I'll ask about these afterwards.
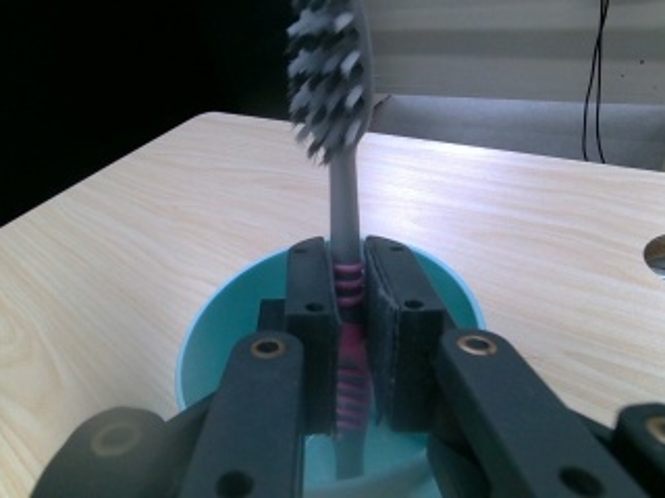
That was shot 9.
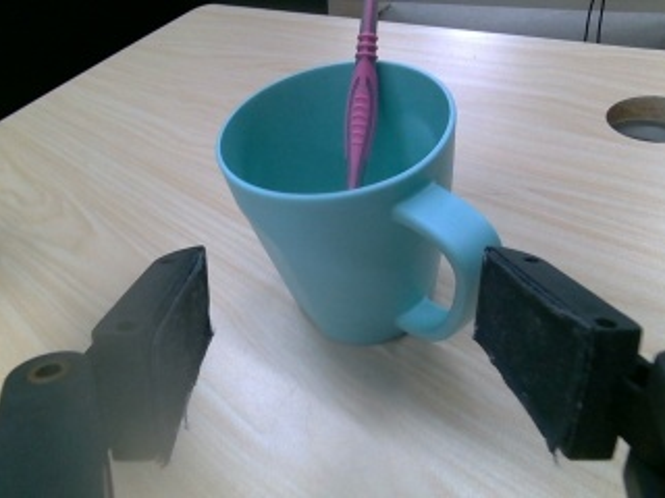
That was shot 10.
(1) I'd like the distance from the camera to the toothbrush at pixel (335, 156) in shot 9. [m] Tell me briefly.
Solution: The camera is separated from the toothbrush at pixel (335, 156) in shot 9 by 0.090 metres.
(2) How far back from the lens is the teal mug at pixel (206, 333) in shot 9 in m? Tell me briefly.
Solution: Measured from the camera, the teal mug at pixel (206, 333) in shot 9 is 0.143 metres away.
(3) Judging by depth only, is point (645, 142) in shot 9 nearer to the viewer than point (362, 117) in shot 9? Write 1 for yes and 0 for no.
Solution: 0
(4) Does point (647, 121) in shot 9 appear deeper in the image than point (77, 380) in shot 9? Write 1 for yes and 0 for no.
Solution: 1
